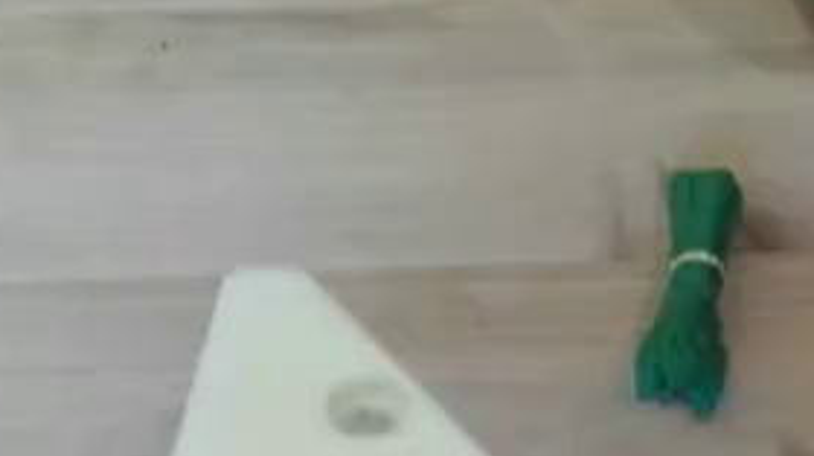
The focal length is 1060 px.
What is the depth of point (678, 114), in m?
0.461
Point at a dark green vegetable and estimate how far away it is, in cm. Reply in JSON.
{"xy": [690, 288], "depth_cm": 39.1}
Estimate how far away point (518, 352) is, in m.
0.403
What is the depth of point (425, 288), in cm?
41.6
